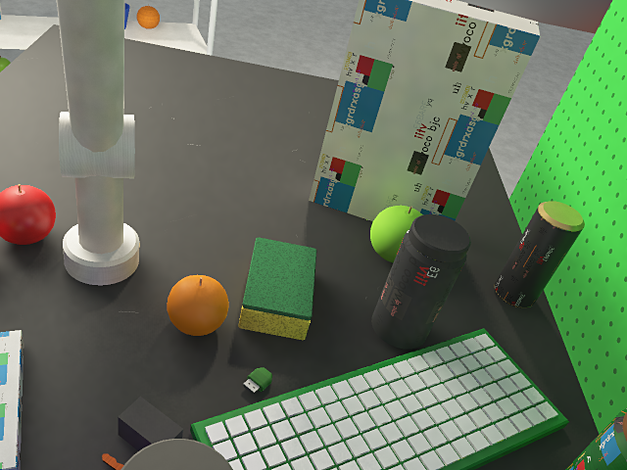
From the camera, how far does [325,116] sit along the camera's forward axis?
104.2cm

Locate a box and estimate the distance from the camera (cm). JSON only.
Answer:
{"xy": [418, 104], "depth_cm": 71.0}

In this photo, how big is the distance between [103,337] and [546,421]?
45.3 cm

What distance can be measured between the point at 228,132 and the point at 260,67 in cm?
27.4

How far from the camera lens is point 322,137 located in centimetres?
98.1

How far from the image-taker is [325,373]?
0.604 metres

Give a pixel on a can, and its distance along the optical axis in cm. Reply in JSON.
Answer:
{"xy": [539, 253], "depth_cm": 69.1}

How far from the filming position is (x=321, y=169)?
2.613 feet

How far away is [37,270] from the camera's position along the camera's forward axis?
0.626 m

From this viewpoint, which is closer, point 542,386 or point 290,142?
point 542,386

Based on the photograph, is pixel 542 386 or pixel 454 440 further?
pixel 542 386

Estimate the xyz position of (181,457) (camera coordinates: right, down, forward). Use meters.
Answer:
(-0.084, 0.141, 0.366)

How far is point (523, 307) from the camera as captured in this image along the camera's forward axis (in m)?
0.750

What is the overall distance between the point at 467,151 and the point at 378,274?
18.7cm

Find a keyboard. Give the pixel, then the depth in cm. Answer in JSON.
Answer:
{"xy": [394, 415], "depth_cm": 56.2}

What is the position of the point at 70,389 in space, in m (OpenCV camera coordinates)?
(-0.225, 0.143, 0.526)

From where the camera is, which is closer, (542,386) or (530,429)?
(530,429)

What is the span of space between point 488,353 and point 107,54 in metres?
0.491

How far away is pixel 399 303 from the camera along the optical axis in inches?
24.05

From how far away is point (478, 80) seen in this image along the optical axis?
67.7cm
